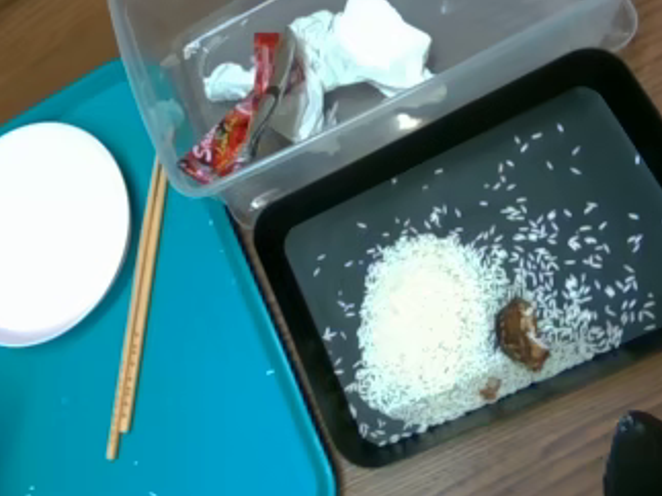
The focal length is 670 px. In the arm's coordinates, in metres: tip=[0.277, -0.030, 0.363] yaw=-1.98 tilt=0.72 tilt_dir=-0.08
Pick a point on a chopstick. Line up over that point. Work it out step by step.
Chopstick: at (148, 246)
Spot straight below the gripper: (438, 388)
Gap right in the image ≈ -0.220 m
Gap up in the image ≈ 0.105 m
Image right, in the arm's axes = (cos(yaw), sin(yaw)) = (cos(-1.98), sin(-1.98)) = (-0.398, -0.917)
Image up, in the arm's axes = (-sin(yaw), cos(yaw)) = (0.917, -0.398)
Move = gap right · image right + gap up · image up = -0.220 · (-0.398, -0.917) + 0.105 · (0.917, -0.398) = (0.184, 0.160) m
Goal = tip + move = (0.277, -0.030) + (0.184, 0.160) = (0.461, 0.130) m
Distance to move = √(0.184² + 0.160²) = 0.244 m
Already lined up (within 0.02 m)? 0.244 ≥ 0.02, so no
